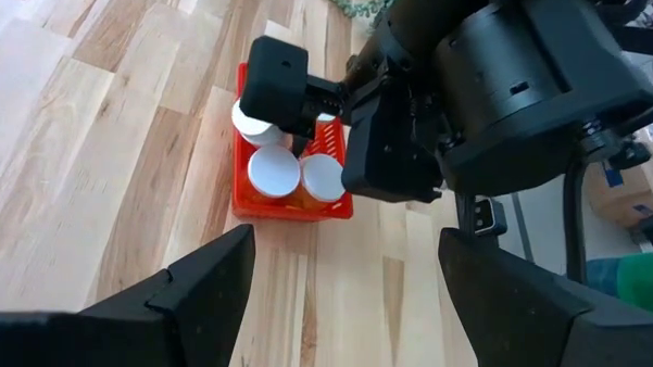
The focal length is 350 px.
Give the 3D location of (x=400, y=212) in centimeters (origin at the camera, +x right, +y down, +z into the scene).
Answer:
(9.3, 3.6, 44.6)

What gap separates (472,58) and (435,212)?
0.35 meters

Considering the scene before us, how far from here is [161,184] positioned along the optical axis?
314 millimetres

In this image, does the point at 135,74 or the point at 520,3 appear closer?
the point at 520,3

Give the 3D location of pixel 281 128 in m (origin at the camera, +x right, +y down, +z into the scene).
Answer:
(-0.033, -0.040, 0.260)

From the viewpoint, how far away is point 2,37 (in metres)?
0.30

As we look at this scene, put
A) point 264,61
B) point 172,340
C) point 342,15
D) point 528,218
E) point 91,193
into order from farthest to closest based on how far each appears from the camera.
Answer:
point 528,218 → point 342,15 → point 91,193 → point 264,61 → point 172,340

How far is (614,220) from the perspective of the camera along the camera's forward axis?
267.5cm

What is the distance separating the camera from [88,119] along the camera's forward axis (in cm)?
30.4

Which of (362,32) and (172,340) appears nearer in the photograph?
(172,340)

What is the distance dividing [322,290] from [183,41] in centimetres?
30.9

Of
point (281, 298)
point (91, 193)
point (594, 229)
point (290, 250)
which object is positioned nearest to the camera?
point (91, 193)

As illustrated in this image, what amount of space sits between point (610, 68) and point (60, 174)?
34.9 centimetres

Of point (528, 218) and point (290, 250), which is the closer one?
point (290, 250)

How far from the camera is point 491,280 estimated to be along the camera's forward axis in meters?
0.08

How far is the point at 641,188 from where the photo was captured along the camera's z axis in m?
2.39

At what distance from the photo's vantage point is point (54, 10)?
329 mm

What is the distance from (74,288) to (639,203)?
10.616ft

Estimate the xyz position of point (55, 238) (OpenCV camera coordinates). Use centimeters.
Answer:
(-20.4, 4.1, 25.9)

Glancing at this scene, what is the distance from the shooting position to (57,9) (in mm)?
331

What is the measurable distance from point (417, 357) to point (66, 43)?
0.47m

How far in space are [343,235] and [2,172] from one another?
302mm

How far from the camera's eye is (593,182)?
2.69 meters
